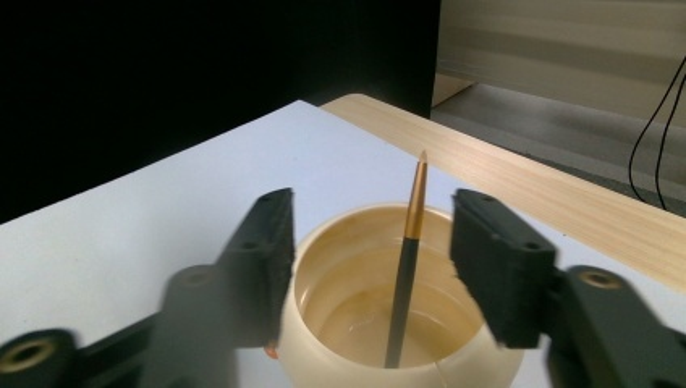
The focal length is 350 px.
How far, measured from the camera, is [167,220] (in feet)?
1.123

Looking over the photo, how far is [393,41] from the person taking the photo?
1086 millimetres

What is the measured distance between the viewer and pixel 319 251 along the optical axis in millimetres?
164

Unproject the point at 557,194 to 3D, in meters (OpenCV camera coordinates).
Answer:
(0.201, 0.001, 0.325)

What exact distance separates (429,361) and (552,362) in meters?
0.144

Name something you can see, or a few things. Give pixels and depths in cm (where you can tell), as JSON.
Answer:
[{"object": "brush", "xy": [410, 259], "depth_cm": 14.9}, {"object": "cup", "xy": [324, 340]}]

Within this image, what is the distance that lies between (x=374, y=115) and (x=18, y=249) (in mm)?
429

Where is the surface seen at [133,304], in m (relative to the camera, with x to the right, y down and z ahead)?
(-0.159, 0.085, 0.266)

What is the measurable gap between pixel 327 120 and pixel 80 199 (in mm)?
304

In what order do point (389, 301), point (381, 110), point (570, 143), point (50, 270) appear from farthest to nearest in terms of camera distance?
point (570, 143)
point (381, 110)
point (50, 270)
point (389, 301)

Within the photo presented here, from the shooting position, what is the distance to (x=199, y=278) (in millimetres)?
66

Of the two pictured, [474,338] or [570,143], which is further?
[570,143]

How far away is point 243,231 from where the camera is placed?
7.8 centimetres

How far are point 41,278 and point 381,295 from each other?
298 mm

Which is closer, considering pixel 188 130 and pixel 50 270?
pixel 50 270

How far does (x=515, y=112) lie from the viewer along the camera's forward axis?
5.707 feet

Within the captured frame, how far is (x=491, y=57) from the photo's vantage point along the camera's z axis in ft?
4.588

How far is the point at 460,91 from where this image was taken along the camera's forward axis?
200.6cm
